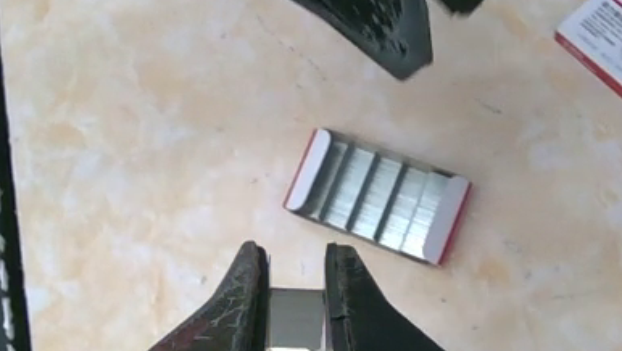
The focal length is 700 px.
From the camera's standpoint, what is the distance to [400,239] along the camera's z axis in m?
0.293

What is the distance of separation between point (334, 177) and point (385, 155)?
0.084 feet

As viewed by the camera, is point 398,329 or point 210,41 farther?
point 210,41

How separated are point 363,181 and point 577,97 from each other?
10.0cm

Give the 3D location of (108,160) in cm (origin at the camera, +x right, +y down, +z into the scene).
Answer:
(-9.7, -0.7, 33.8)

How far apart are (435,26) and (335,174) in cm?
8.4

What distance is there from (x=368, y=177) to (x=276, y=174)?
0.043 m

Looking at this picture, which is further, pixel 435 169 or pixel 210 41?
pixel 210 41

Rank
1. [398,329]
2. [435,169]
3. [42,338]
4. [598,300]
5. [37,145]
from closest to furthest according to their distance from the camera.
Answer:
[398,329]
[598,300]
[435,169]
[42,338]
[37,145]

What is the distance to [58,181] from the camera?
34.0cm

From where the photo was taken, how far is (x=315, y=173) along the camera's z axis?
11.92 inches

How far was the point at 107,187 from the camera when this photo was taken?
33.4 cm

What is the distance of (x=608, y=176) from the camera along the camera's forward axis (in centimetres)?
28.8

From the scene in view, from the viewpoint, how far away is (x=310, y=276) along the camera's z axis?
304 mm

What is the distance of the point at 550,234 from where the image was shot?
0.944 ft

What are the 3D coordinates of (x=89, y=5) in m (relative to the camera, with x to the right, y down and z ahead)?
(-0.115, -0.088, 0.362)

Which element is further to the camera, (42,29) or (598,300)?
(42,29)

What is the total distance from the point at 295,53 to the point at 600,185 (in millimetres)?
149

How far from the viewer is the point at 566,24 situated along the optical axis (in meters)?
0.297

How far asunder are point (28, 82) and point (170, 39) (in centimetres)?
7.8

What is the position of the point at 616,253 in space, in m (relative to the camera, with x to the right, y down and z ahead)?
(0.124, 0.032, 0.281)

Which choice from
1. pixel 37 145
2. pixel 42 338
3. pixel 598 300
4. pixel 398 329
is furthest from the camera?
pixel 37 145

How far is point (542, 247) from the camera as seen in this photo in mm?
287
